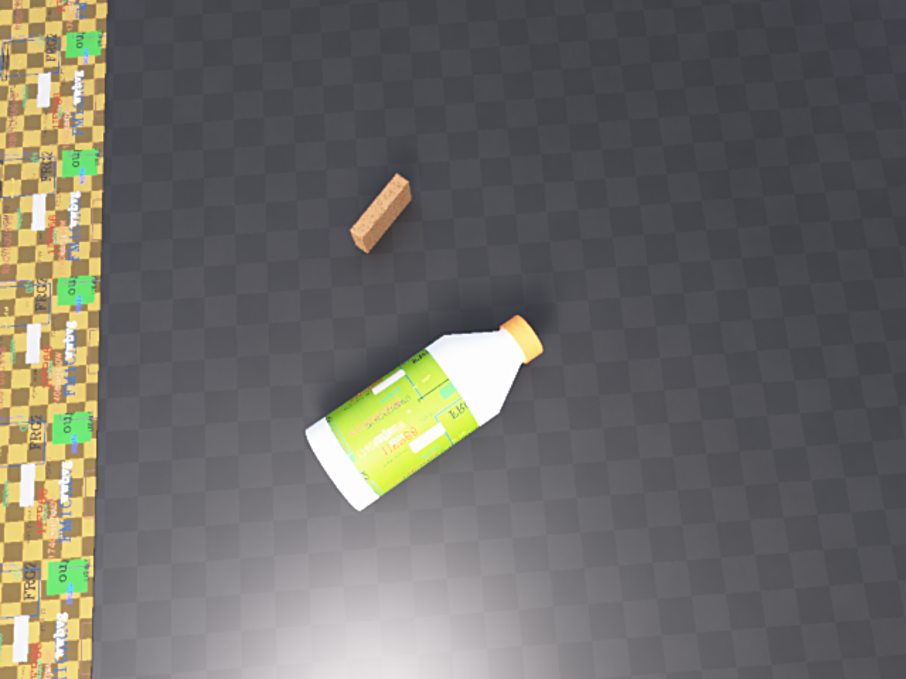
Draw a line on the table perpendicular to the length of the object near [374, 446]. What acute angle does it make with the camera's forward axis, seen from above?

approx. 35 degrees

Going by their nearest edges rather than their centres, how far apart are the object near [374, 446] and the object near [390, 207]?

approx. 3.5 inches

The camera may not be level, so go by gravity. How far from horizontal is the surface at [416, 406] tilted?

approx. 2 degrees

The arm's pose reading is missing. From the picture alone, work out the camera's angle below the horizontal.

approx. 78 degrees

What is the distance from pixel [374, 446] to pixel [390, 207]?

approx. 6.7 inches

